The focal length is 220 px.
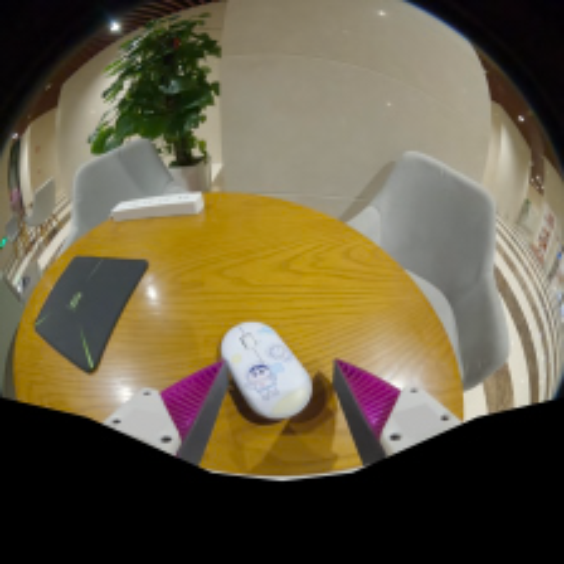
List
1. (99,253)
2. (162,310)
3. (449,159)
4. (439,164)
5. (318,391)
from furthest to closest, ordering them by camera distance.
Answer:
(449,159) > (439,164) > (99,253) > (162,310) > (318,391)

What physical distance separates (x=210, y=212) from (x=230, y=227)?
3.00 inches

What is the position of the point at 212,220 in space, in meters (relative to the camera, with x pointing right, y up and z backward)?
(-0.128, 0.112, -0.381)

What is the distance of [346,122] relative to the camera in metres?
0.650

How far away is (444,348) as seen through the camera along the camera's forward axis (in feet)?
0.705

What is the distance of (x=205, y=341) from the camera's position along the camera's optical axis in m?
0.218

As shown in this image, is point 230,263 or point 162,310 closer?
point 162,310

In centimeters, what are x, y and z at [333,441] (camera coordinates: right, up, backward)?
(4.5, -14.2, -15.1)

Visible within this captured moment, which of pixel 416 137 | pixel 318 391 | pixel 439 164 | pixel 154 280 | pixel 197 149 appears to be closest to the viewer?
pixel 318 391

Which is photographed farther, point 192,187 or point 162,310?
point 192,187

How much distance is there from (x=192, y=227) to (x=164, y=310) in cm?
18.2

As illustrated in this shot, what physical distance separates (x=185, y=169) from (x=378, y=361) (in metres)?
1.793

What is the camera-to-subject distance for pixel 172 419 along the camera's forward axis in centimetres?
7.6

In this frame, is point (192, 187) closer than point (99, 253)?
No

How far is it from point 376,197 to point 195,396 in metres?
0.844

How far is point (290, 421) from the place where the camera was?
16.6 cm

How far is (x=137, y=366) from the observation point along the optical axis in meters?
0.187

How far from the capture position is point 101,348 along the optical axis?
0.189 metres

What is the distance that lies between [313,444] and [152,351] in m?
0.189

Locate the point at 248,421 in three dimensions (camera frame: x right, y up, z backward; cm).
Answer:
(-3.0, -12.4, -16.4)

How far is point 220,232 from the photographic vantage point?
0.354 metres

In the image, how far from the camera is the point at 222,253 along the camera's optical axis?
0.317m

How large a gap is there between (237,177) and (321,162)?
1.111 feet
